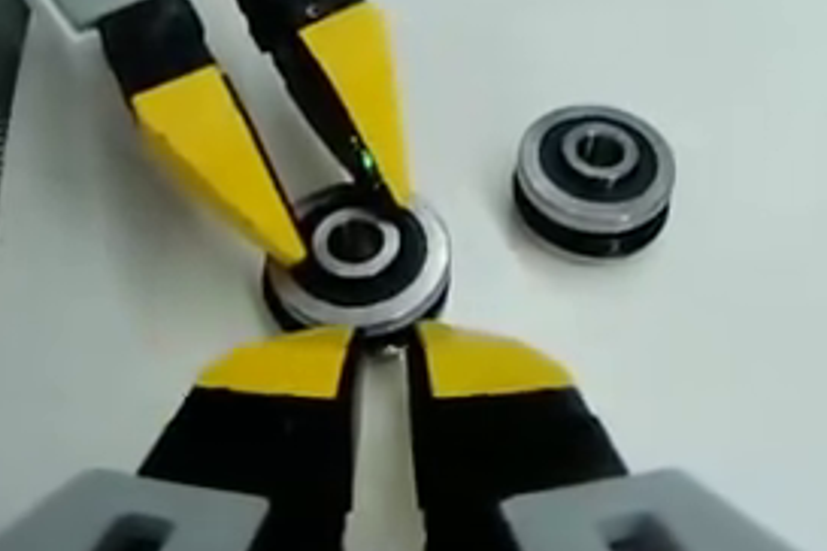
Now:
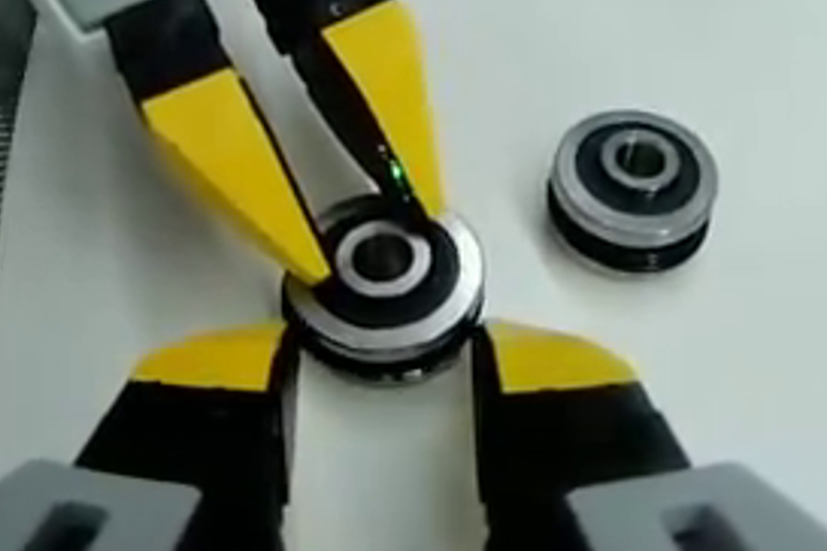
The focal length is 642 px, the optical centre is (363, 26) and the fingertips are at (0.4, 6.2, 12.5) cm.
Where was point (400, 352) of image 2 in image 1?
[371, 329]
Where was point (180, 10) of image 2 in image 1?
[166, 11]
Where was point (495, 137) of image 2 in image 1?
[463, 130]
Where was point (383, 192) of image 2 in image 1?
[356, 181]
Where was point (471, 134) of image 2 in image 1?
[439, 127]
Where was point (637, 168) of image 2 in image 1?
[597, 158]
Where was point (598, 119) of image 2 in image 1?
[560, 113]
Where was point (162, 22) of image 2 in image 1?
[150, 23]
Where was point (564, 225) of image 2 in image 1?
[528, 212]
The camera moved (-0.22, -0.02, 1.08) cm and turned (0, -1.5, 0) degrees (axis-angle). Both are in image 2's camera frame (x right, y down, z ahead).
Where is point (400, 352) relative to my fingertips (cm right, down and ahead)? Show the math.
Same point in image 1: (371, 329)
Lens distortion: too large to triangulate
Depth ≈ 11.2 cm
Right of the camera ≈ 0.7 cm
Down from the camera ≈ 6.3 cm
From the fingertips = (right, down, depth) - fingertips = (0.7, 6.3, 11.2) - (0.4, 6.2, 12.5) = (0.3, 0.1, -1.3) cm
Would closing now pinch that exact spot? yes
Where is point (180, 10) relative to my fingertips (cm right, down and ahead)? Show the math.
Same point in image 1: (166, 11)
Lens distortion: small
Corrected for the turn = (166, 11) rotated by (0, 1.5, 0) degrees = (184, 11)
Parallax in x = 184 - 180 = 4 px, too small to triangulate
Depth ≈ 13.5 cm
Right of the camera ≈ -4.0 cm
Down from the camera ≈ -0.4 cm
From the fingertips = (right, down, depth) - fingertips = (-4.0, -0.4, 13.5) - (0.4, 6.2, 12.5) = (-4.4, -6.6, 1.0) cm
Would closing now pinch that exact spot? no
